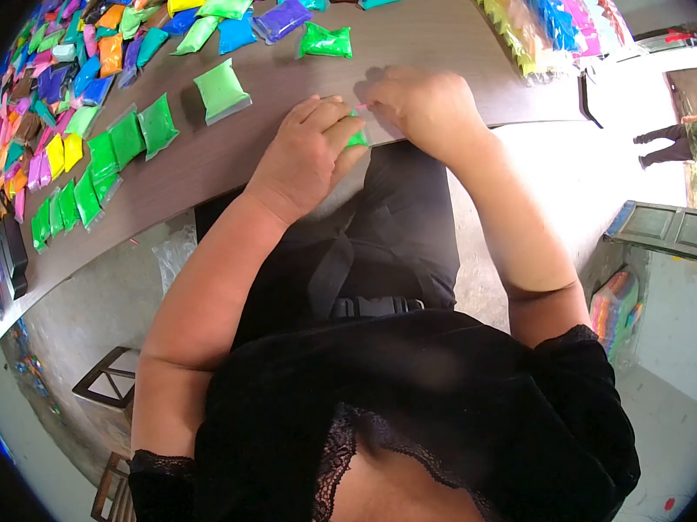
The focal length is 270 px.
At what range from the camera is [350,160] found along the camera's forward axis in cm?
26.3

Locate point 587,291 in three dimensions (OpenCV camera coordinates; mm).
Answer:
(1508, 215, 1185)

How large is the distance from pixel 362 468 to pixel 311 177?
23.9 centimetres

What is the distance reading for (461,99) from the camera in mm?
195

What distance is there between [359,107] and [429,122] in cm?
10.6

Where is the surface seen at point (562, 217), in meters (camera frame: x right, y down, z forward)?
(1.121, -0.221, 1.060)

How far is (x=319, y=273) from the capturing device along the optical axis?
27.7 centimetres

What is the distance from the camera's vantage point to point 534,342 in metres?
0.201

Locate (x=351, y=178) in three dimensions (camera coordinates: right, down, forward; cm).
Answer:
(0.9, -29.1, 90.9)

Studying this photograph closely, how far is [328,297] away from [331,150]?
0.470ft

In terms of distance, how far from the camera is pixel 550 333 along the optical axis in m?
0.195

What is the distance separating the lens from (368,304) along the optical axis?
277mm

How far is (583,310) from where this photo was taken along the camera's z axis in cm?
19.7

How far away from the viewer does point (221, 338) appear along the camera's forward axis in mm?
234

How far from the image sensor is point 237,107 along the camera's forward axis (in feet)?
0.801

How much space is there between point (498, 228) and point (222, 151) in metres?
0.308
